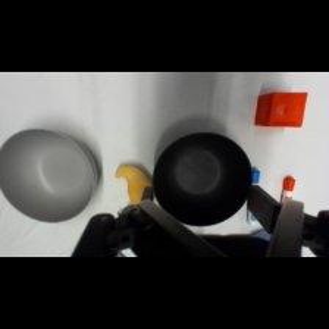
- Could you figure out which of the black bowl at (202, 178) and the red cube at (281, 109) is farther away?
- The black bowl
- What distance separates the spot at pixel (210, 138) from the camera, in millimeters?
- 310 millimeters
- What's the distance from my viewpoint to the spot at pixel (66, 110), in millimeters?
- 341 millimeters
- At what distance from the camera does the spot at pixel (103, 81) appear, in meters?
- 0.330 meters
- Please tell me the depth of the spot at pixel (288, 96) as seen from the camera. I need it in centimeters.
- 28.1 centimeters
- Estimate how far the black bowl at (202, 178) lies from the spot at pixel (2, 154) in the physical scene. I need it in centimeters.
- 36.7 centimeters
